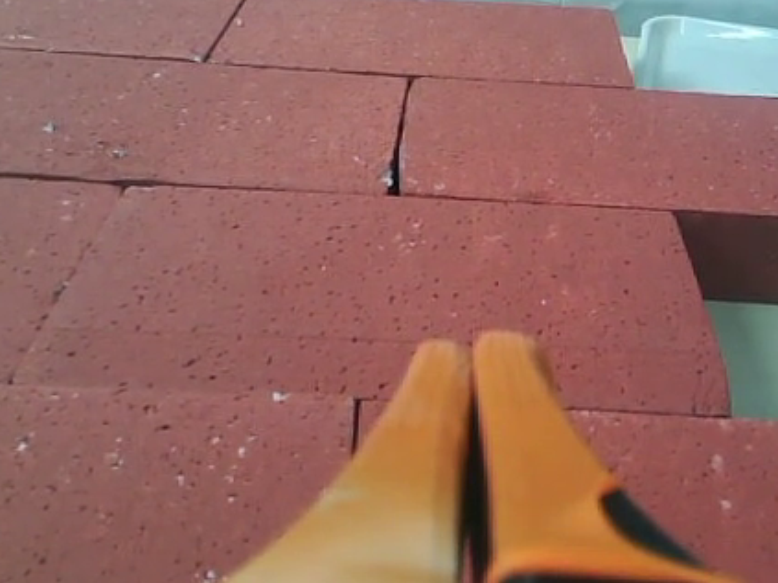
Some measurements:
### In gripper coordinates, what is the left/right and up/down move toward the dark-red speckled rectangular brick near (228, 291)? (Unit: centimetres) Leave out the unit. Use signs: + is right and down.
-9.0, 8.9

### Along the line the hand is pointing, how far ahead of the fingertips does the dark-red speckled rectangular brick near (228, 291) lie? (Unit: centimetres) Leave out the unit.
19.7

